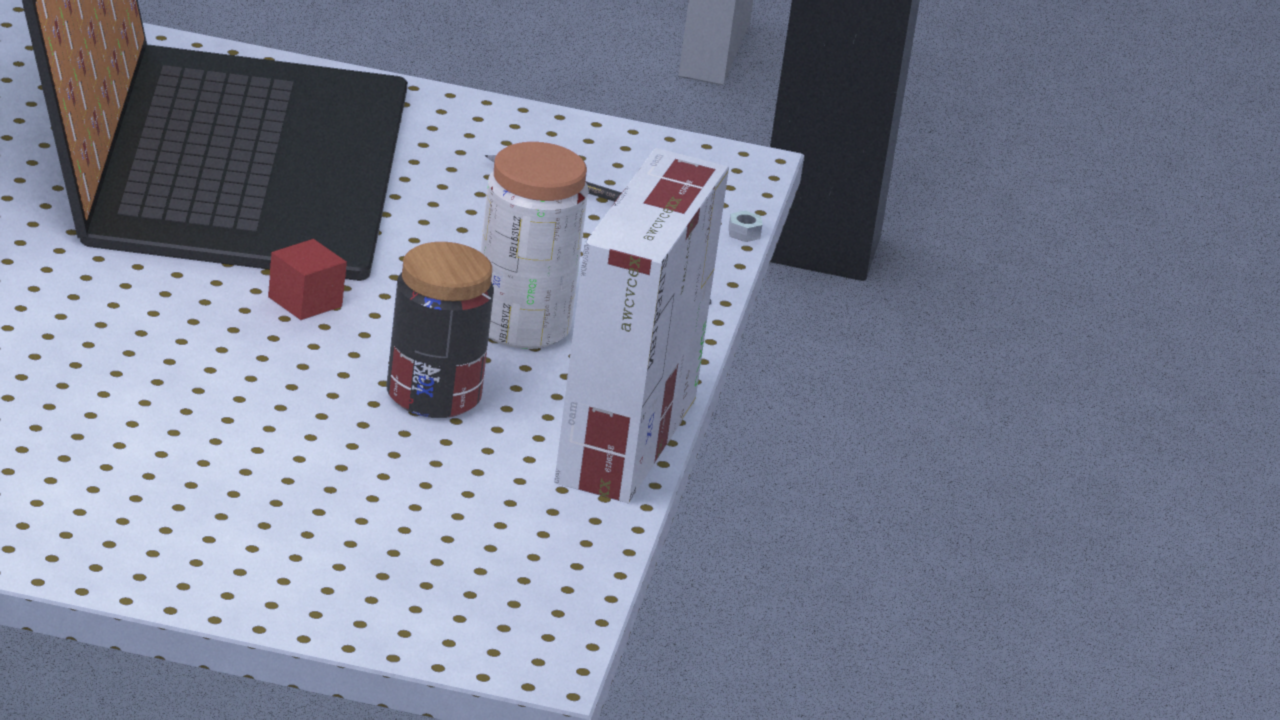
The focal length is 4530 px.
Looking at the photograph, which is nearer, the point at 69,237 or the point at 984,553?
the point at 69,237

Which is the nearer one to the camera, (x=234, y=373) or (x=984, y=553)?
(x=234, y=373)

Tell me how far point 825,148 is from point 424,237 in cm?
134.1

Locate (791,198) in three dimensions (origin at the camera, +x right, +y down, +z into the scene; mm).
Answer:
(128, -136, 3822)

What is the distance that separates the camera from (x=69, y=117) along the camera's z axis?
11.644 feet

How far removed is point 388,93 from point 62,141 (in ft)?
1.29

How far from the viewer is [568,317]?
352.5cm

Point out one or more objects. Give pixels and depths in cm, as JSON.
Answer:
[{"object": "jar", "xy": [440, 330], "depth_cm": 337.1}]

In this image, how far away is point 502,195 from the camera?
11.352 ft

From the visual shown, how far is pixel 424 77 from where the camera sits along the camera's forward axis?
17.408 ft

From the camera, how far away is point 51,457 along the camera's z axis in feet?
10.85

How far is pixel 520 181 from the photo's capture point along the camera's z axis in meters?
3.45

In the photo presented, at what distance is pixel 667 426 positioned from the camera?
3407 mm

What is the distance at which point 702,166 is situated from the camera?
3.37 m

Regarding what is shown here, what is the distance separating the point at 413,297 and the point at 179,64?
1.823 ft

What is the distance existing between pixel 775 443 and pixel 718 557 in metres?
0.24

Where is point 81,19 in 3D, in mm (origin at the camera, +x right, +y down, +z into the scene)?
(-447, -273, 3624)

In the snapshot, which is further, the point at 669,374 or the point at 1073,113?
the point at 1073,113
